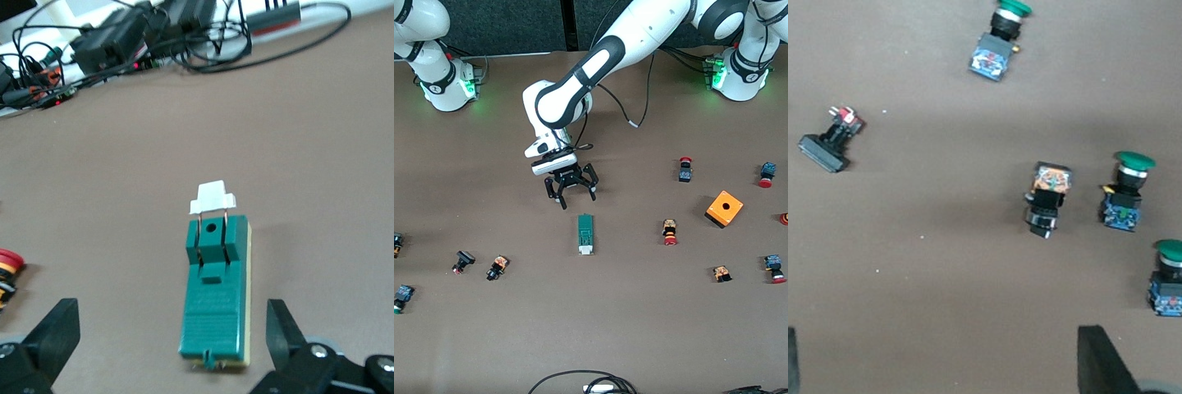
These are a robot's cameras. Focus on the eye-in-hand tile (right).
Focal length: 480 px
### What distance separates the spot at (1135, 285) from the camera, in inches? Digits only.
21.8

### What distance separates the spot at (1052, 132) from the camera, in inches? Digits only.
20.0

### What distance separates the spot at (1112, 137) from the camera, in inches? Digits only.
20.0

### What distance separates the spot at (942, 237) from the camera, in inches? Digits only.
21.4

